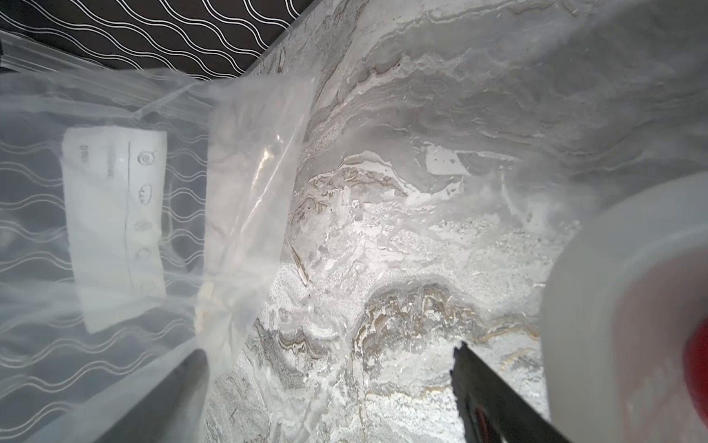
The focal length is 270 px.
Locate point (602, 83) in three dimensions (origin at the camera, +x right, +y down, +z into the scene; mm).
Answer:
(133, -70, 155)

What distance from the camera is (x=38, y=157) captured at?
15.38 inches

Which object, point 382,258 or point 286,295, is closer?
point 382,258

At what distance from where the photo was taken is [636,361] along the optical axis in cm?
14.5

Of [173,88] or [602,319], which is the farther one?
[173,88]

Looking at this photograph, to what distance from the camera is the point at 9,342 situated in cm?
35.2

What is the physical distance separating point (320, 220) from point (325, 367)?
0.452ft

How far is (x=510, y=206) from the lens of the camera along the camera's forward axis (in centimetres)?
18.1

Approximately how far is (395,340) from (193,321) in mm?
422

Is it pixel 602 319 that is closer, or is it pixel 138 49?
pixel 602 319

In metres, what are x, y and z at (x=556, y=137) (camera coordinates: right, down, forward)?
(0.117, -0.046, 0.167)

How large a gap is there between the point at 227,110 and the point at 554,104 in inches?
18.93

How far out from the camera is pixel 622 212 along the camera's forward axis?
0.150 metres

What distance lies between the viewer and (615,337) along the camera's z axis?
0.150 m

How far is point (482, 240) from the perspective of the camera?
7.50 inches

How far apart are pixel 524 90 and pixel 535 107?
13 mm

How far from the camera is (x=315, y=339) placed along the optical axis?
289mm

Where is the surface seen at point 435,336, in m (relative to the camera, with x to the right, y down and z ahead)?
(0.058, 0.078, 0.208)

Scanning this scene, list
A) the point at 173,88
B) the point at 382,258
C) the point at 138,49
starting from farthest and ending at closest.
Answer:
1. the point at 173,88
2. the point at 138,49
3. the point at 382,258

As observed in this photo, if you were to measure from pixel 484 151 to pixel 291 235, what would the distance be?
0.725ft

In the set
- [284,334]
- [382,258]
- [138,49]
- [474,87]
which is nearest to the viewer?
[474,87]

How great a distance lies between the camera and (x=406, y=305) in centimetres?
22.4

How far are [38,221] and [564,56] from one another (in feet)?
2.146
